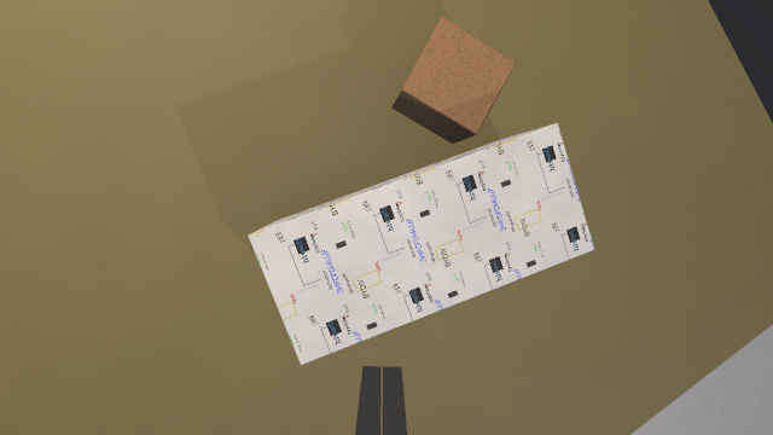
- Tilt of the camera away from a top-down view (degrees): 8
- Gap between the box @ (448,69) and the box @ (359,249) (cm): 1
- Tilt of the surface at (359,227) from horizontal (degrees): 0
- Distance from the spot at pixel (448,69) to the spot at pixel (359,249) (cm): 15
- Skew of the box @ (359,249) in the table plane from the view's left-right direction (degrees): 20
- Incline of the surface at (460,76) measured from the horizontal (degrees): 0
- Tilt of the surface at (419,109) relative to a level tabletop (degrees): 90
